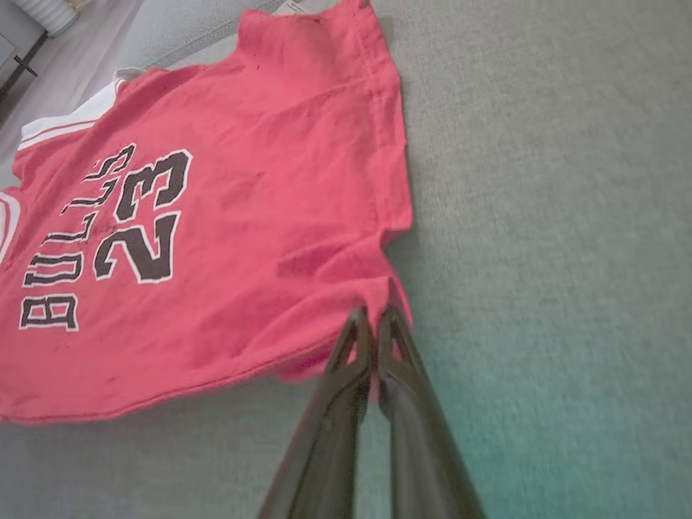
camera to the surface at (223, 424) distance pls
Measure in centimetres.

16.9

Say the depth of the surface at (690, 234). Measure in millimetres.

124

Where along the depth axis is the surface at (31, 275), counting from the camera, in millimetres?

276

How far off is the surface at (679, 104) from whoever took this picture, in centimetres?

14.8

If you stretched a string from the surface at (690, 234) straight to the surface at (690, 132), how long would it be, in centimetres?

5.0

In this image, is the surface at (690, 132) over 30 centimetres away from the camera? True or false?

False

